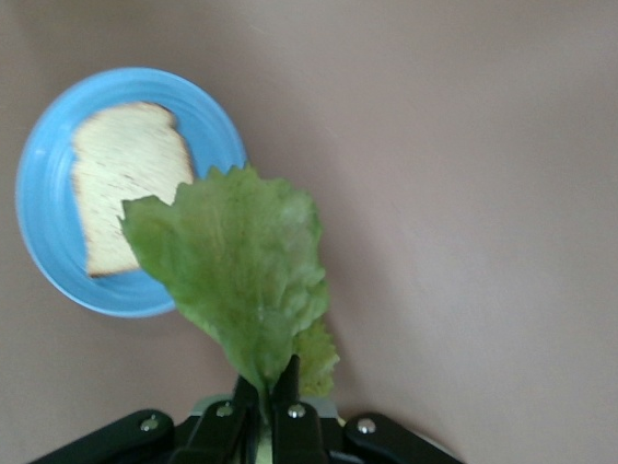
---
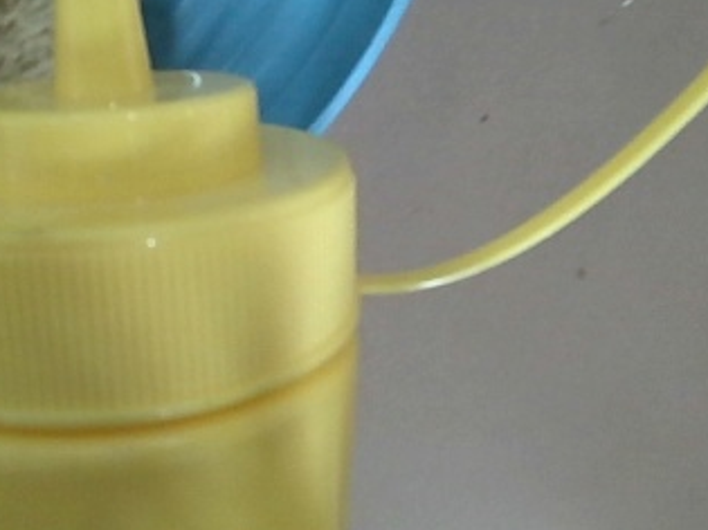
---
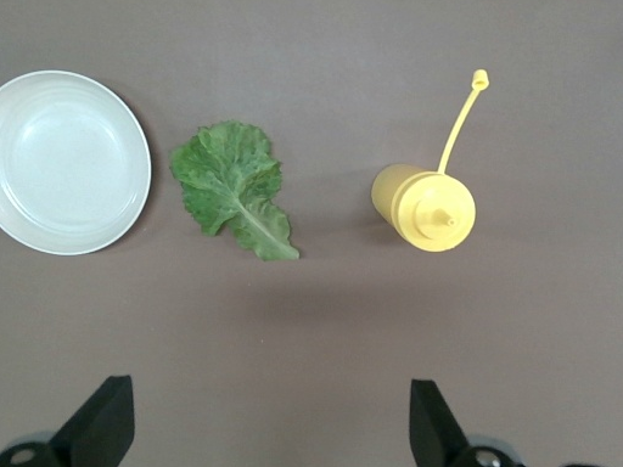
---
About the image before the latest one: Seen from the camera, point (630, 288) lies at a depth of 26.7 cm.
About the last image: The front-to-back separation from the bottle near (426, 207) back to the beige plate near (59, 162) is 15.8 cm.
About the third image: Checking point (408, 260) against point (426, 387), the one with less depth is point (426, 387).
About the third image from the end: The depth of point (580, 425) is 30.9 cm.
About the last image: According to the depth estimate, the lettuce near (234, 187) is 51.0 cm from the camera.
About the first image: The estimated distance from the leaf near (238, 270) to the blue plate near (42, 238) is 27.8 cm.
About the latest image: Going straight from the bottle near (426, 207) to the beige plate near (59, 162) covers 40.8 cm.
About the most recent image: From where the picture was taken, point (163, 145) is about 52.2 cm away.
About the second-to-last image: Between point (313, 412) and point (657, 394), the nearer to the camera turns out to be point (313, 412).
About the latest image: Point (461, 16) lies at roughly 49.5 cm from the camera.
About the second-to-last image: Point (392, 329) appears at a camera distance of 24.3 cm.
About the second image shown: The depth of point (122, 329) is 7.5 cm.
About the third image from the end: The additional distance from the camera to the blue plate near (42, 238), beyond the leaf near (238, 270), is 19.6 cm.
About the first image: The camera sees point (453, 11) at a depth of 32.7 cm.
